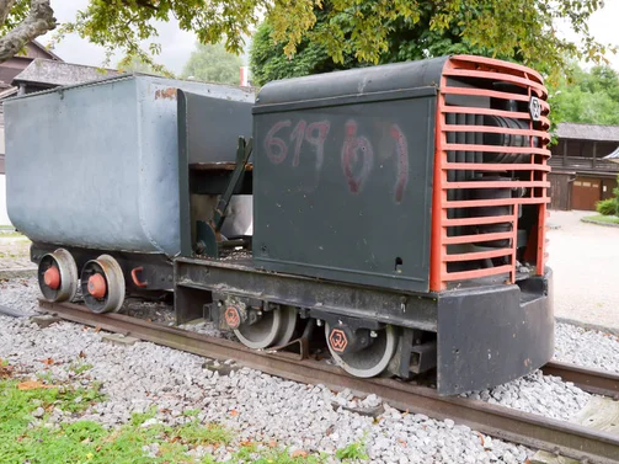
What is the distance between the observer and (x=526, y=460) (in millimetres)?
3796

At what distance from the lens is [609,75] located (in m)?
74.1

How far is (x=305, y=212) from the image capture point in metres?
4.95

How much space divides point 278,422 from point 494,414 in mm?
1462

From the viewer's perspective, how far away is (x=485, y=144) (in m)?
4.67

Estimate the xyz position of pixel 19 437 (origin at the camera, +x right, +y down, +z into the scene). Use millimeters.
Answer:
(-1804, 1278, 3994)

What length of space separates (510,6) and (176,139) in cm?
526

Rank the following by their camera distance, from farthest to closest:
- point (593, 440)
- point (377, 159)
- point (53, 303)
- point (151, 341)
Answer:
point (53, 303) → point (151, 341) → point (377, 159) → point (593, 440)

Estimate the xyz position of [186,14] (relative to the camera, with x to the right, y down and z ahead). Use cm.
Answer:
(-206, -366, 1072)

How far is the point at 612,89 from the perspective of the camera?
7129 centimetres

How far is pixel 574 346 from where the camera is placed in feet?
20.7

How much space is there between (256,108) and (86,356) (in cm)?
287

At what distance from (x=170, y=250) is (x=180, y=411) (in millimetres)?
2325

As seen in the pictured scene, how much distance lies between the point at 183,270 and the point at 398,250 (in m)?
2.75

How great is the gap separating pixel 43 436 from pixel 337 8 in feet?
25.6

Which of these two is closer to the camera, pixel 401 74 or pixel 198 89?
pixel 401 74

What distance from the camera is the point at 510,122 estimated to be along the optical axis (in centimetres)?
463

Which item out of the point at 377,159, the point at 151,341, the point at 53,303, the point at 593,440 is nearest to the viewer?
the point at 593,440

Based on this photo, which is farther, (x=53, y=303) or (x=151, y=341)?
(x=53, y=303)

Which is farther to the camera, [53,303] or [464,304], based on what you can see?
[53,303]

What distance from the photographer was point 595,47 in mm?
9391

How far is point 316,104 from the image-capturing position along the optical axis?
4777 mm

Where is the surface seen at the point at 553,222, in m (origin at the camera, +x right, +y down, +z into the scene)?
(11.13, -0.45, 28.63)
